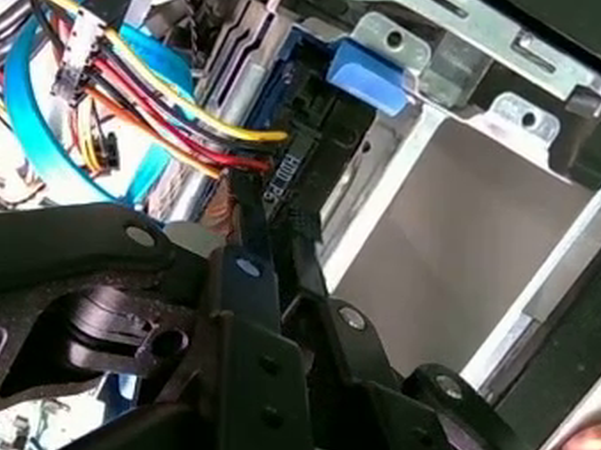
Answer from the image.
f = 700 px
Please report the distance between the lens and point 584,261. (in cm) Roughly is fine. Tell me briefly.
Maybe 17 centimeters.
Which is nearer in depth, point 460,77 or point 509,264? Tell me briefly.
Looks like point 460,77.
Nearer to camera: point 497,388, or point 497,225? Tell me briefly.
Point 497,388 is nearer the lens.
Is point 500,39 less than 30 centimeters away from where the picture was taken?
Yes.
